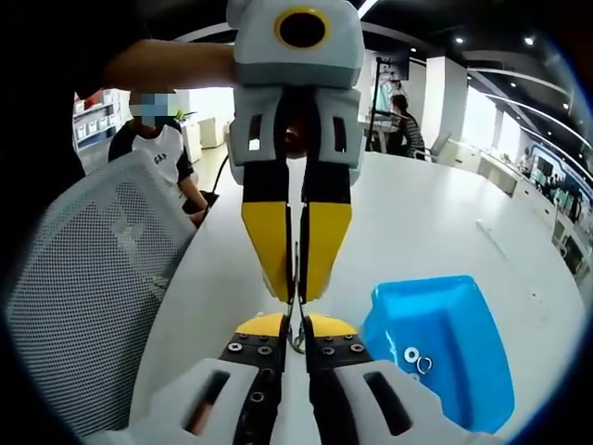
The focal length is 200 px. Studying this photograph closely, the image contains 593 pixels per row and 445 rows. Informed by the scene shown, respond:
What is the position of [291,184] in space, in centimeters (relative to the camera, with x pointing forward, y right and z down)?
(40.6, -1.5, -9.0)

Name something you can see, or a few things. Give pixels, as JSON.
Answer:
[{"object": "skinny tweezers", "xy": [300, 310]}]

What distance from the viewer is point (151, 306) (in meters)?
0.174

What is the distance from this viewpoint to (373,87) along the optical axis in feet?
4.682

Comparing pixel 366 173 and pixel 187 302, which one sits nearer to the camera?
pixel 187 302

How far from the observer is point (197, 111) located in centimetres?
342.1

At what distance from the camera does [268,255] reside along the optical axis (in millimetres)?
88

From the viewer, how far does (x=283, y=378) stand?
0.123 m

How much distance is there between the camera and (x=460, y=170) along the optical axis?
0.671 metres

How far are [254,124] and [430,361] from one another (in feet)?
0.769

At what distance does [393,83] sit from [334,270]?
2.188 meters

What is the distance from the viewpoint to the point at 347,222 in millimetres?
95

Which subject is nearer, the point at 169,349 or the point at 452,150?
the point at 169,349

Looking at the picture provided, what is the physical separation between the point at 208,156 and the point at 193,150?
1.207 feet

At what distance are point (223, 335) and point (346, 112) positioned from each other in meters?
0.200

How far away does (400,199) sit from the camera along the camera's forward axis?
1.213 feet

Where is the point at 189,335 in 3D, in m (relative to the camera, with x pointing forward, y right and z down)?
(0.144, -0.104, 0.103)

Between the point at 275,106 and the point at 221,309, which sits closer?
the point at 275,106
